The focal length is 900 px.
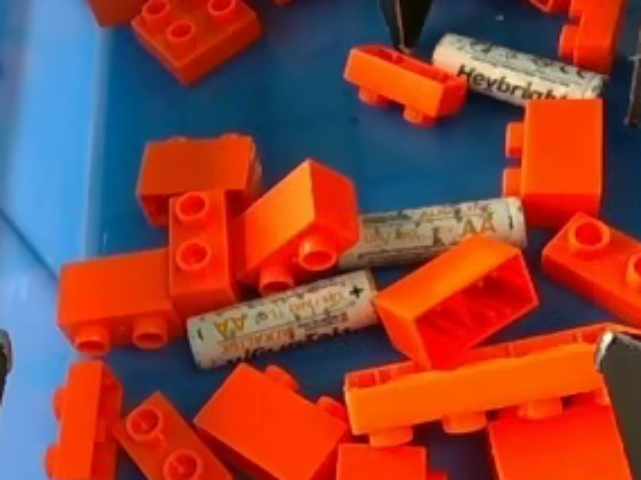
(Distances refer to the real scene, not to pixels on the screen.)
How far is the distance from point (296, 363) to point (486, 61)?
9.2 cm

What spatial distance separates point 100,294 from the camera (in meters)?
0.204

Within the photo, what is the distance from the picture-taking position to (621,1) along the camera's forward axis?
0.238m

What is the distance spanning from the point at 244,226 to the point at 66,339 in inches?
1.96

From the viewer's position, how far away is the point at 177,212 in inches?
8.24

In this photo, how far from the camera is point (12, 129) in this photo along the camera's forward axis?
0.672ft

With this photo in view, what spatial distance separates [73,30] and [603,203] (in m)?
0.154

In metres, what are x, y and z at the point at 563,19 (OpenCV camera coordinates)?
(0.064, -0.059, 0.251)

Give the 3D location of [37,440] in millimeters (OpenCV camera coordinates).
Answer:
(-61, 43, 183)

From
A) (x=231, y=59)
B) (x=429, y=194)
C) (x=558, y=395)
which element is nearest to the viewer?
(x=558, y=395)

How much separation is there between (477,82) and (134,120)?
9.6 cm

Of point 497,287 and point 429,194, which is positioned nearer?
point 497,287

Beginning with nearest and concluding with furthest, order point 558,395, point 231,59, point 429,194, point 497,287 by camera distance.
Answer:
1. point 558,395
2. point 497,287
3. point 429,194
4. point 231,59

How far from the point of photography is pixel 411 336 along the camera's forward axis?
0.606 ft

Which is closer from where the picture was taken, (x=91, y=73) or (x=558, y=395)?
(x=558, y=395)

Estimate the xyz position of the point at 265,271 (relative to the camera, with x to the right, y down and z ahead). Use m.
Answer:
(-0.013, 0.007, 0.203)

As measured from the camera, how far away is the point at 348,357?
0.655ft

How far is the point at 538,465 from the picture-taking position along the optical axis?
6.54 inches

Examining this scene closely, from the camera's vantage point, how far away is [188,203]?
0.702ft

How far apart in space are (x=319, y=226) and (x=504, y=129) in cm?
6.5

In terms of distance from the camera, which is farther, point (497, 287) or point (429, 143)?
point (429, 143)

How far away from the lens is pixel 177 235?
0.687 feet

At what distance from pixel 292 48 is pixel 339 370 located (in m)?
0.107
